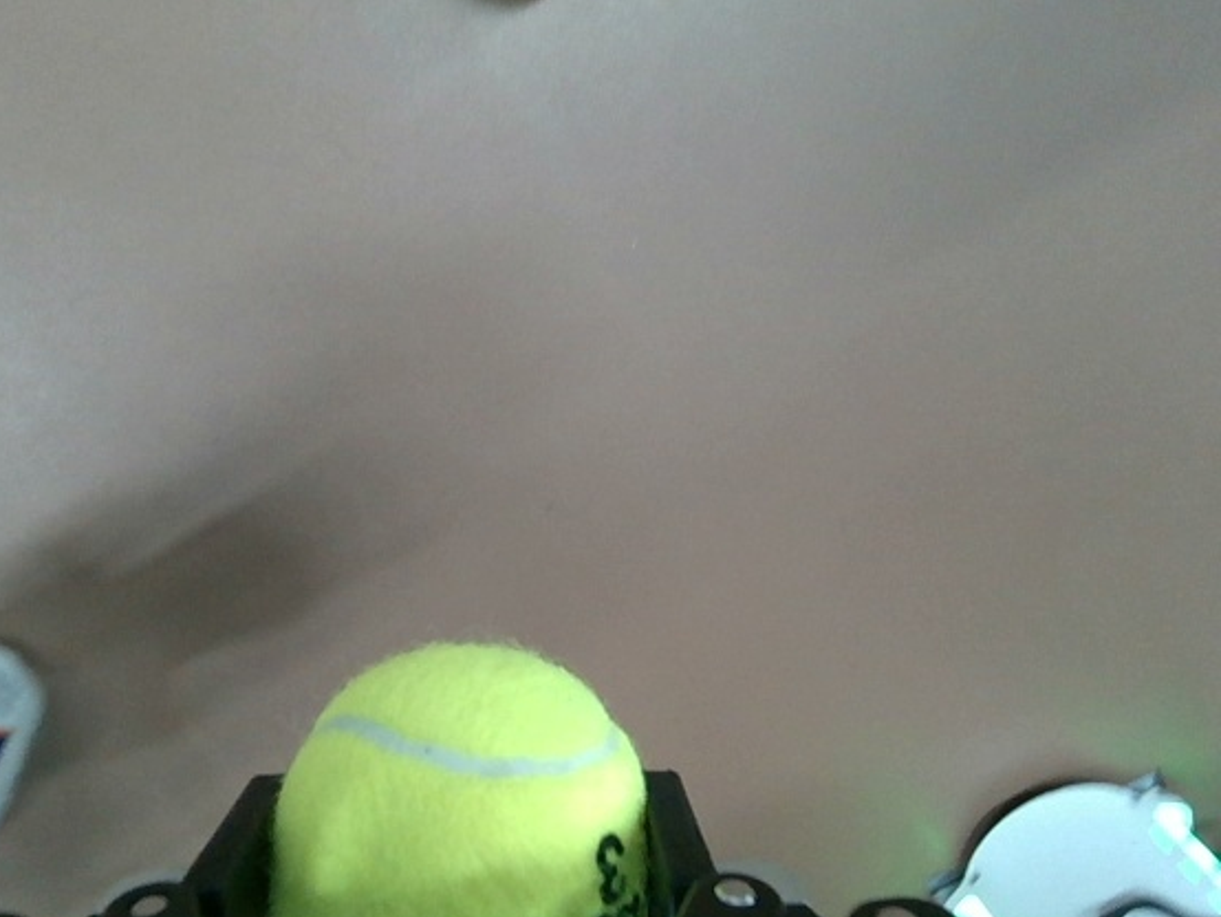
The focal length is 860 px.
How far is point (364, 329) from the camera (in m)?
0.450
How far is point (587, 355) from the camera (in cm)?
46.6
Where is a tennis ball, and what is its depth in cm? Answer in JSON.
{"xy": [463, 849], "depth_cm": 12.5}
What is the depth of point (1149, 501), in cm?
53.3
